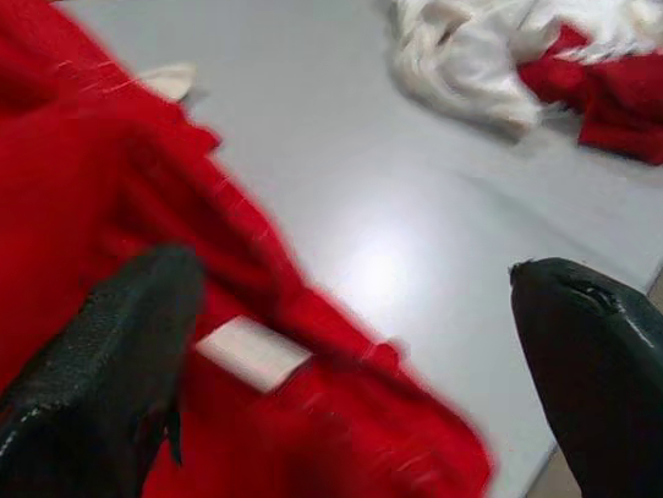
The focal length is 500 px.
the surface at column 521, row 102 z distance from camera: 42 centimeters
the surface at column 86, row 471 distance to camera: 6 centimeters
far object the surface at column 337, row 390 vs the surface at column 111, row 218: the surface at column 337, row 390
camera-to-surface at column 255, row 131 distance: 40 centimeters
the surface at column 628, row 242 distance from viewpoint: 33 centimeters
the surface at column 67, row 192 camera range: 14 centimeters
